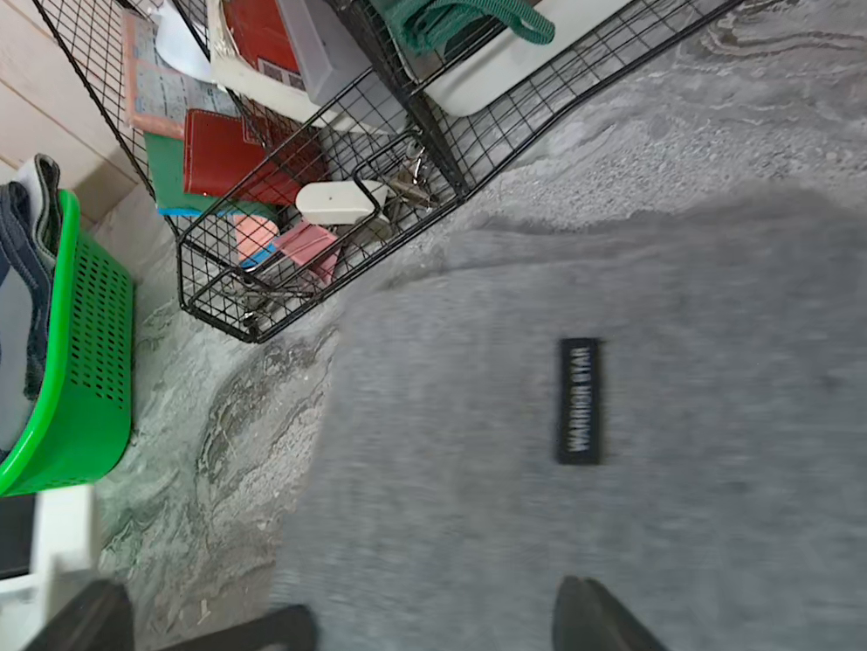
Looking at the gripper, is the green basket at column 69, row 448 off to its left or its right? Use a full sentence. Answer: Aligning the TCP with the green basket at column 69, row 448 requires a shift to the left.
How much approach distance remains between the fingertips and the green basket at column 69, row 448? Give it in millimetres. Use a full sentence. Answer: Moving straight along its axis, the tool tip reaches the level of the green basket at column 69, row 448 after 268mm.
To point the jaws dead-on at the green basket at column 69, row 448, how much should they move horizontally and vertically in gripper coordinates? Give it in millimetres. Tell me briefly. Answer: The gripper should go 210mm to the left and 208mm down.
